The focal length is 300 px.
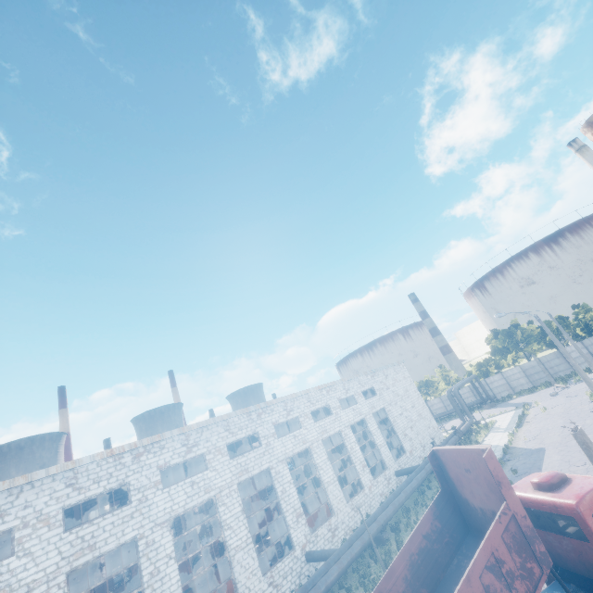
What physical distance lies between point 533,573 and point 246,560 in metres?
16.2

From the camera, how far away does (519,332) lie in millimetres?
48281

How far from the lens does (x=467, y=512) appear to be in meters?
9.84

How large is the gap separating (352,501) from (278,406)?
992 cm

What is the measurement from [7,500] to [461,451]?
1875 cm

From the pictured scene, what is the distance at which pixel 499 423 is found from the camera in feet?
116

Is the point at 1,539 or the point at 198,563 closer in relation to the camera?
the point at 1,539

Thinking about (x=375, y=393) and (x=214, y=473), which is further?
(x=375, y=393)

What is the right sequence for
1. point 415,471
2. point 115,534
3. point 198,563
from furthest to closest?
point 198,563, point 415,471, point 115,534

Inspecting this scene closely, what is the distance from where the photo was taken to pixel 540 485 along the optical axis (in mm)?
9352

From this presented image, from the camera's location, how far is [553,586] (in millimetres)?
8711

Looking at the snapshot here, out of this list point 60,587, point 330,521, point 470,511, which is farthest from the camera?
point 330,521

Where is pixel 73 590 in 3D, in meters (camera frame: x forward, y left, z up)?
(24.50, 18.41, -24.31)

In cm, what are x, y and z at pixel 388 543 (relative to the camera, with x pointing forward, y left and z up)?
(1877, -583, -1563)

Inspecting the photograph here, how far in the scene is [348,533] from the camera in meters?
22.8

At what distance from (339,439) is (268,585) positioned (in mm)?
13237

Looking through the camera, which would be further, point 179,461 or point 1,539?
point 1,539

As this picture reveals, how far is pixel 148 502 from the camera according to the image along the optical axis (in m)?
16.1

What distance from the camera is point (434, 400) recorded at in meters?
57.3

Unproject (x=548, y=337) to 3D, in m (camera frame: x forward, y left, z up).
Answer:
(50.44, -42.79, -7.01)

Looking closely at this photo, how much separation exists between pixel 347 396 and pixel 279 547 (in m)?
14.6

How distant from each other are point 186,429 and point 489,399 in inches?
1859

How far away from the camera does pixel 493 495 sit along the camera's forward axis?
28.0ft
